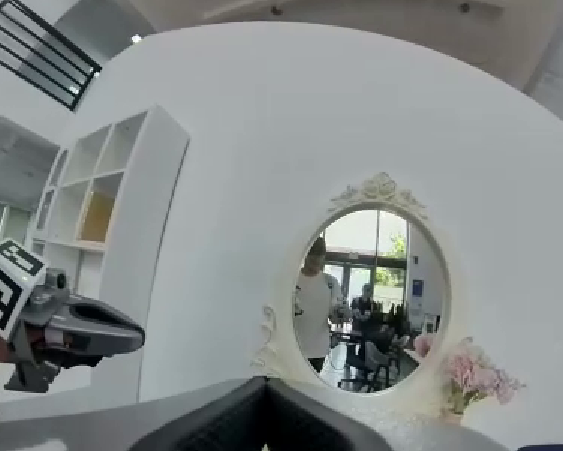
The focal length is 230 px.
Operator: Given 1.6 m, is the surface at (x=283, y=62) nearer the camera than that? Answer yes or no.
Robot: yes
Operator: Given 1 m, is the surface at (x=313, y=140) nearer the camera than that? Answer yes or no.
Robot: yes
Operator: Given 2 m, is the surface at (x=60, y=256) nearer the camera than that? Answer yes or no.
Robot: yes
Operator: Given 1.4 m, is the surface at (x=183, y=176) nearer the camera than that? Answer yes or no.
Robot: yes
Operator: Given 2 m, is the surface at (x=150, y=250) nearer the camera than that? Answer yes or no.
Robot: yes
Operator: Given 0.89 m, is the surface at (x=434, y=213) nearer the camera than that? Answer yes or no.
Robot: yes
